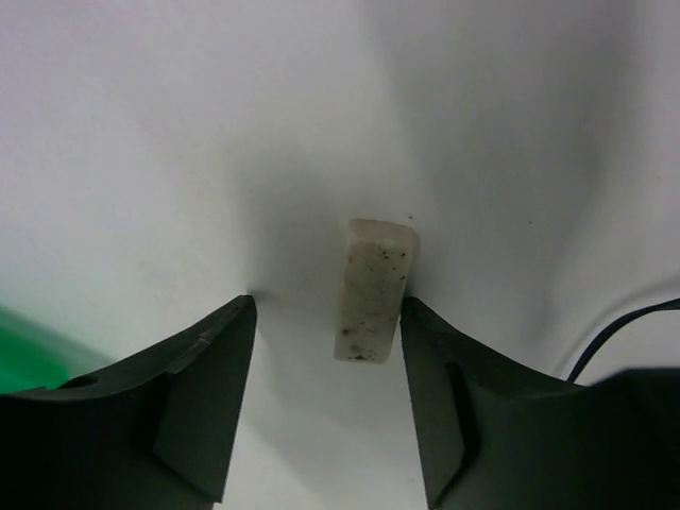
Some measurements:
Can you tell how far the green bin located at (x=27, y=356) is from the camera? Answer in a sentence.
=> The depth is 160 millimeters.
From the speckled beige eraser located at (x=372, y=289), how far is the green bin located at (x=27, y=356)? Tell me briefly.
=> About 137 millimeters.
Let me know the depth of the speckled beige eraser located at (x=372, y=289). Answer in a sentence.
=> The depth is 135 millimeters.
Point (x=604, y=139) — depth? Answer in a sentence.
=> I'd estimate 108 millimeters.
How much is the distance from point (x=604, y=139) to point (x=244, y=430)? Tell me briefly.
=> About 183 millimeters apart.
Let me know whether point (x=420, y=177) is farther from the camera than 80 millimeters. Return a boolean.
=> true
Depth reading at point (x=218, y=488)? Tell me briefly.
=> Roughly 107 millimeters.
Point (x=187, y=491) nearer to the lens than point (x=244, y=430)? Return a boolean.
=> true
